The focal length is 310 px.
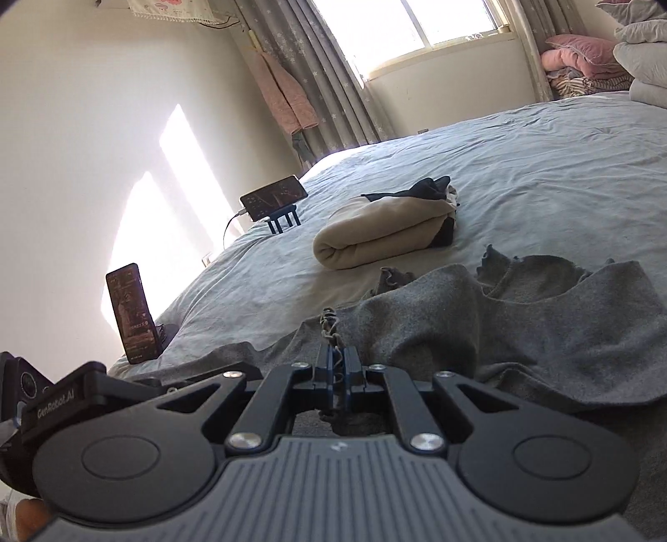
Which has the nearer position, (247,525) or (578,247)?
(247,525)

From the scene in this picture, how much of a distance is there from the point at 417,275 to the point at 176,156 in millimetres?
1516

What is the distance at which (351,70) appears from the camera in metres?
1.851

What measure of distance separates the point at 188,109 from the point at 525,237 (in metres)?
1.837

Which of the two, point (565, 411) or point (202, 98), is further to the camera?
point (202, 98)

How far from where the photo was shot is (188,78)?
4.829ft

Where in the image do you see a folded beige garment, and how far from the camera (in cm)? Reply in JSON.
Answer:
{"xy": [375, 233], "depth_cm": 37.8}

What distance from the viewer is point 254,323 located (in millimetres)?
387

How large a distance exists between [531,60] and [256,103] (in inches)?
82.23

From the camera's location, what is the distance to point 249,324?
0.391m

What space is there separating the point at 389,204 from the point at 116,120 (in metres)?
1.418

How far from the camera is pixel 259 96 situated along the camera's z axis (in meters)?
2.145

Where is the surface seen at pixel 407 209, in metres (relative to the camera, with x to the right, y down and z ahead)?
(0.083, -0.079, 0.350)

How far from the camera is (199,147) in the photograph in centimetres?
152.2

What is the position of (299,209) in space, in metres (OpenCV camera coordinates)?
(-0.102, -0.185, 0.840)

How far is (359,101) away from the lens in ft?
6.504

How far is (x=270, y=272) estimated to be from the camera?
513 mm

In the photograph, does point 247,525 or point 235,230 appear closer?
point 247,525
